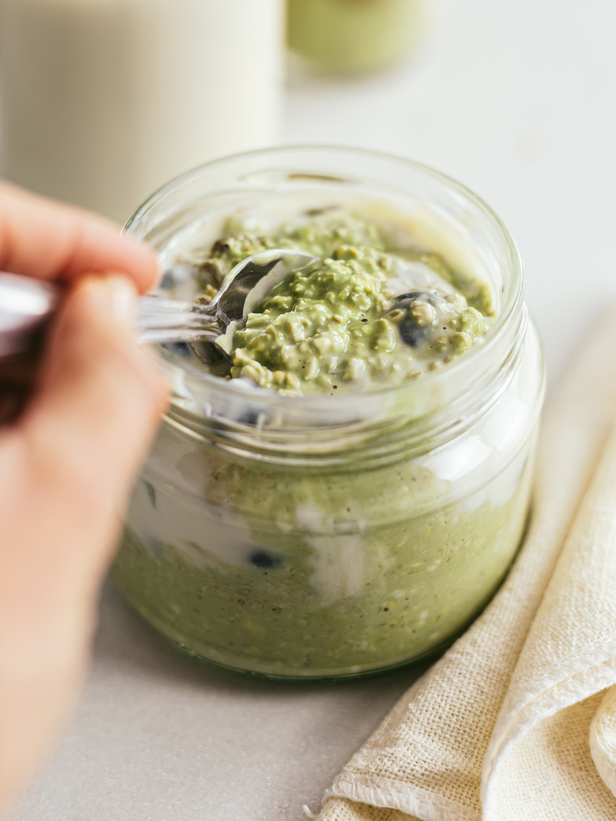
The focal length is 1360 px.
[request] Measure longest side of the mason jar rim at (x=377, y=391). Roughly is fine.
[reply] ~81 millimeters
[request] Calculate the distance from the glass jar at (x=344, y=464) to the mason jar rim at (x=377, y=391). Roughly is fine.
[reply] ~17 millimeters
[request] check: width of the glass jar at (x=344, y=464) < 40 millimeters?
[reply] no
